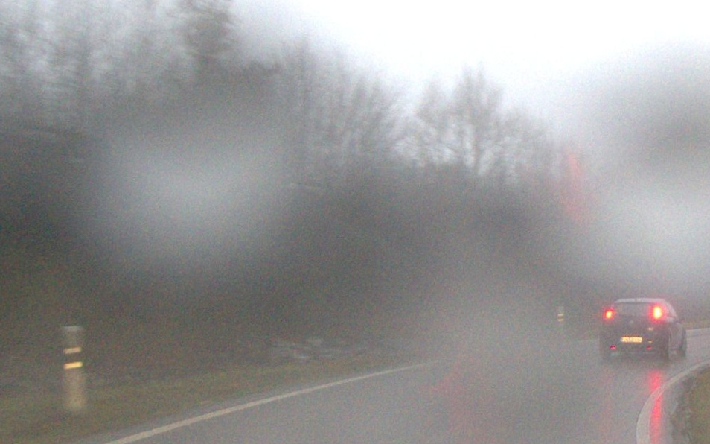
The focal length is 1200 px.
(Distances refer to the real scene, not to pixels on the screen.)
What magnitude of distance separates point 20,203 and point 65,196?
2.96 feet

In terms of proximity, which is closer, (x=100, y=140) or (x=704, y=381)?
(x=704, y=381)

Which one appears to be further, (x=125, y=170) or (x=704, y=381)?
(x=125, y=170)

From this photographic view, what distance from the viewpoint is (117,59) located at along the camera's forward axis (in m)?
31.8

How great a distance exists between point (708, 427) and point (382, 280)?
31.0 meters

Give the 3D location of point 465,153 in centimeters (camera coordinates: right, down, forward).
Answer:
(451, -264, 4895)

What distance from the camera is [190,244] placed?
2843 centimetres

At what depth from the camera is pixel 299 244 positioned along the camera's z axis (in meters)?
36.3

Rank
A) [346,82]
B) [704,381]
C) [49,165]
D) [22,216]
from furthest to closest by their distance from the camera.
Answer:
[346,82]
[22,216]
[49,165]
[704,381]

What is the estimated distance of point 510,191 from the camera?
5421 cm

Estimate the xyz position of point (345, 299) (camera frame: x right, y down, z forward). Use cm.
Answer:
(-31, 239, 3910)

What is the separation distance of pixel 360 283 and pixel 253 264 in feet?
26.4

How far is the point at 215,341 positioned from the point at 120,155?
492 centimetres

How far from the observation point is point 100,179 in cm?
2899

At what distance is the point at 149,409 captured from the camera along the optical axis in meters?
13.8

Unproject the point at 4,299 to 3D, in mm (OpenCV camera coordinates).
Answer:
(-6841, 1451, 23748)

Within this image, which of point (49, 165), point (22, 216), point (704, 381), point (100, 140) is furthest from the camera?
point (22, 216)

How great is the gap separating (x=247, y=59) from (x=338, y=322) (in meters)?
9.67

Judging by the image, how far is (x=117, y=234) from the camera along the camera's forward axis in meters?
28.0

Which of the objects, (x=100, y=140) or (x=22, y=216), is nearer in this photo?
(x=100, y=140)

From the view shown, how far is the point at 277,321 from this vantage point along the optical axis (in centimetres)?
3403

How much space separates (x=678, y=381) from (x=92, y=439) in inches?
236

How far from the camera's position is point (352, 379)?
20196 mm
